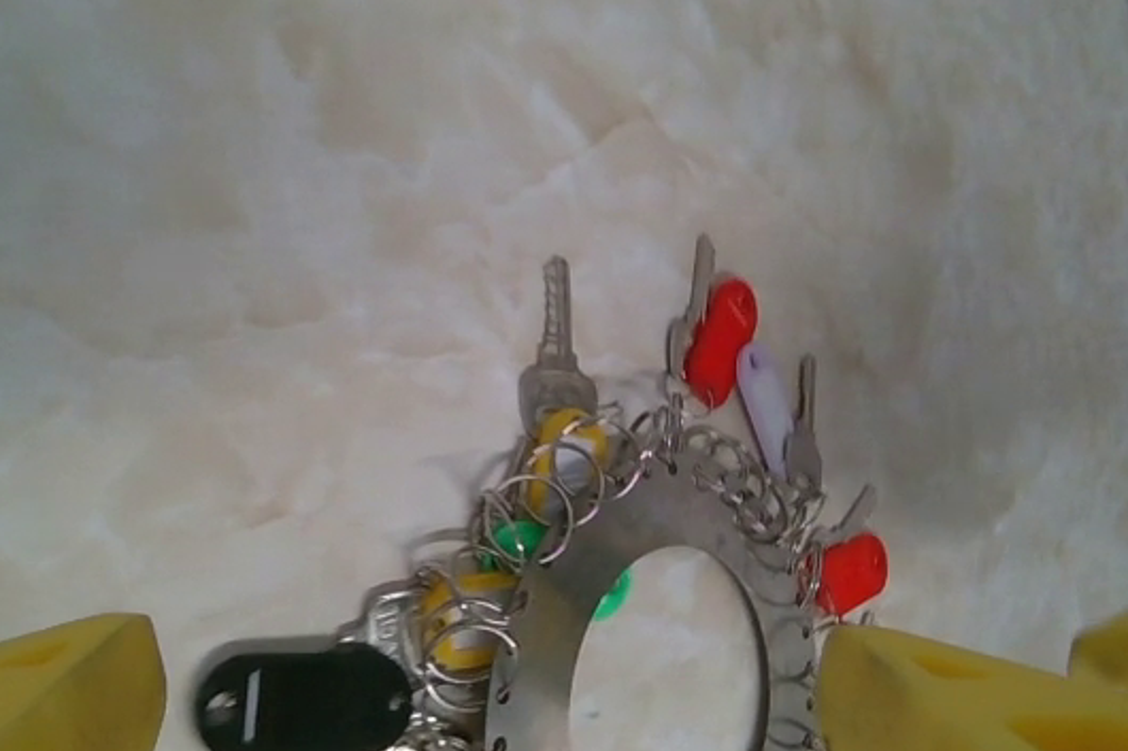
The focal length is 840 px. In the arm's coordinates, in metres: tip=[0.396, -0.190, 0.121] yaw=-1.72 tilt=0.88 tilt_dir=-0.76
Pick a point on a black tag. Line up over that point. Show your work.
Black tag: pixel (305, 701)
Spot straight below the gripper: (207, 603)
Error right in the picture ≈ 0.021 m
Error up in the picture ≈ -0.020 m
Picture right, in the arm's axes = (cos(yaw), sin(yaw)) = (cos(-1.72), sin(-1.72)) = (-0.149, -0.989)
Picture up, in the arm's axes = (-sin(yaw), cos(yaw)) = (0.989, -0.149)
Move = error right · picture right + error up · picture up = 0.021 · (-0.149, -0.989) + (-0.020) · (0.989, -0.149) = (-0.023, -0.018) m
Goal = tip + move = (0.396, -0.190) + (-0.023, -0.018) = (0.373, -0.208) m
Length of the move = √((-0.023)² + (-0.018)²) = 0.029 m
Lined up before the move (within 0.02 m)? 0.029 ≥ 0.02, so no
